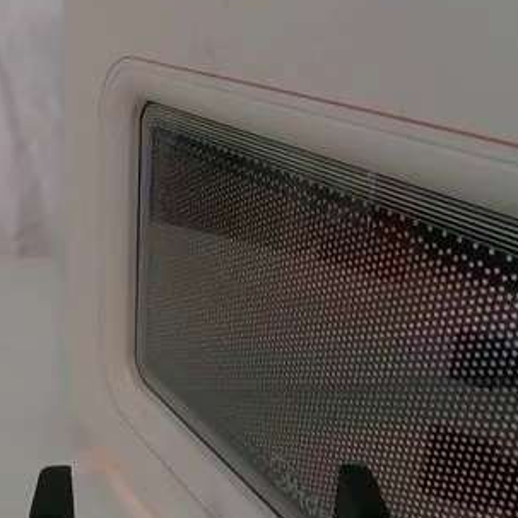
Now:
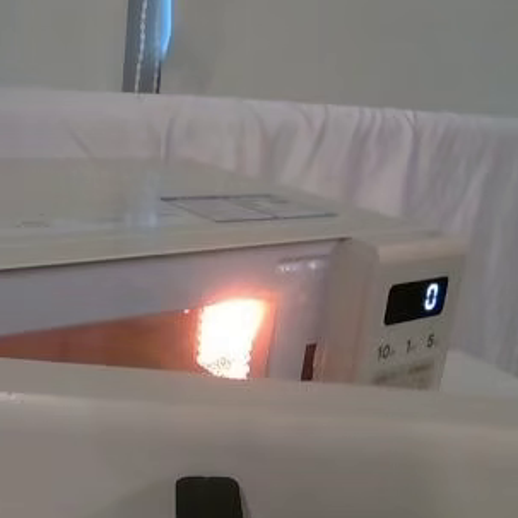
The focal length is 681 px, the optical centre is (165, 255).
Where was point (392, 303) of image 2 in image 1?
out of view
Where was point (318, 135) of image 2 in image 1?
out of view
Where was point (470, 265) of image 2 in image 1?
out of view
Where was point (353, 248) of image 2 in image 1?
out of view
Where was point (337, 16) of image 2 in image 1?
out of view
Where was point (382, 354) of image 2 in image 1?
out of view
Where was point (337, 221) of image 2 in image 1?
out of view
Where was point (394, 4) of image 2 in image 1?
out of view
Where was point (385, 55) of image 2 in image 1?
out of view
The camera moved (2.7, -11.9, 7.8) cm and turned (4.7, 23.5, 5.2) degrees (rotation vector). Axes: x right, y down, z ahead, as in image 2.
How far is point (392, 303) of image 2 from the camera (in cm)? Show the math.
Same point in image 1: out of view, so can't triangulate
Depth ≈ 37.3 cm
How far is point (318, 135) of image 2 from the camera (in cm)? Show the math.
Same point in image 1: out of view, so can't triangulate
Depth ≈ 78.2 cm
